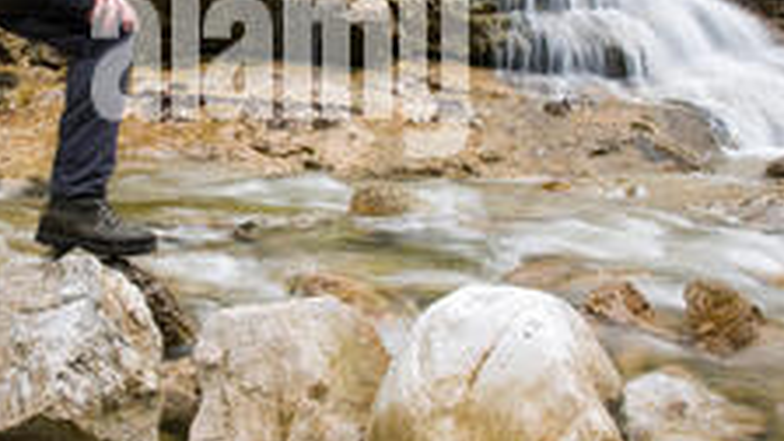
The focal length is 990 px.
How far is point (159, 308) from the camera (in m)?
3.456
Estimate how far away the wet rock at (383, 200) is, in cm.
569.1
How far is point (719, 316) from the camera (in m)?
3.743
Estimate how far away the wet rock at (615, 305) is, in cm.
386.6
